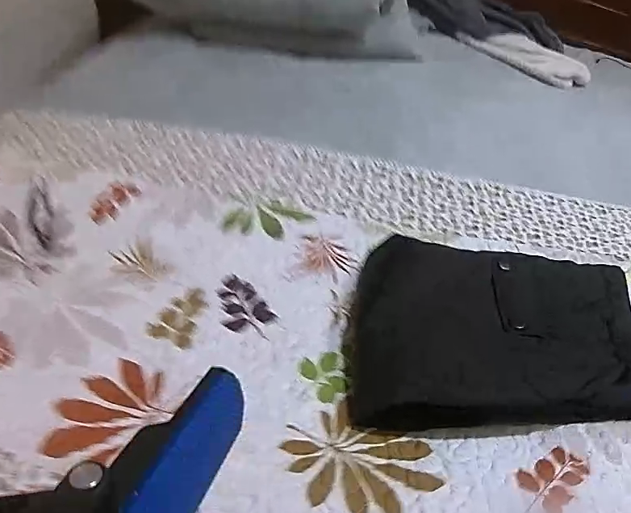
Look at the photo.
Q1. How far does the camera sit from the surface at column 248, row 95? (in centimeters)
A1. 99.3 centimeters.

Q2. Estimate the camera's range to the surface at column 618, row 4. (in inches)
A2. 59.8 inches.

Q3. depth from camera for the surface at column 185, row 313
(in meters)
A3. 0.556 meters.

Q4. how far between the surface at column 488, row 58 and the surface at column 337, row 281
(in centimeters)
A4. 102.7 centimeters.

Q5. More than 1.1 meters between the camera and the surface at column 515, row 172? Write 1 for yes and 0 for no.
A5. 0

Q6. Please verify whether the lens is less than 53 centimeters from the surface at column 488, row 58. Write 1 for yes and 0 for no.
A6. 0

